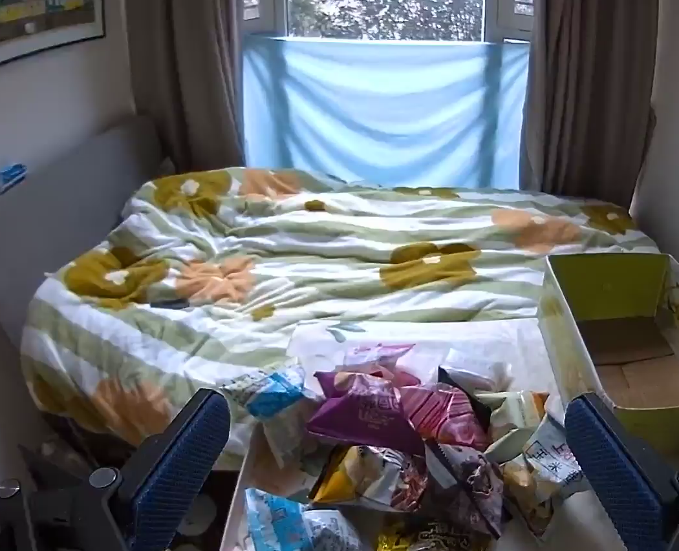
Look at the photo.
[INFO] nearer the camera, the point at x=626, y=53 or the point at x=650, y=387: The point at x=650, y=387
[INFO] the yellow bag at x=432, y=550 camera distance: 297 millimetres
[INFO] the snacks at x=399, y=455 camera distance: 403 millimetres
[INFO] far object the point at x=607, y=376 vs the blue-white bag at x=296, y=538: The point at x=607, y=376
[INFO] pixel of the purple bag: x=364, y=411
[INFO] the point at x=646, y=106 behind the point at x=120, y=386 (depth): 298 millimetres
